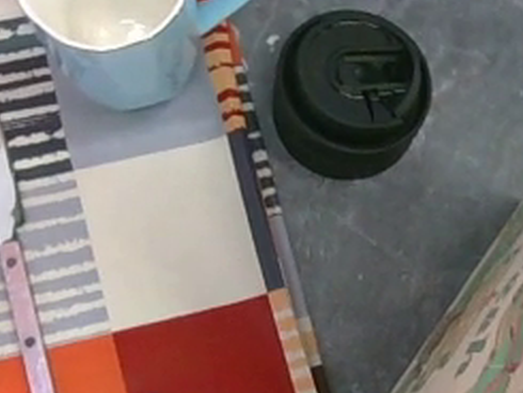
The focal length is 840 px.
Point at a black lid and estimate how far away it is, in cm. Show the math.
Pixel: (353, 75)
Edge pixels: (352, 11), (352, 178)
Apparent span = 178 - 11 = 167 px
Physical span ≈ 9.3 cm
Distance = focal length × physical span / apparent span = 840 × 9.3 / 167 = 46.8 cm
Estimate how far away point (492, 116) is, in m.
0.526
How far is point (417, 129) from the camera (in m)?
0.476
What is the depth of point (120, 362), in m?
0.474
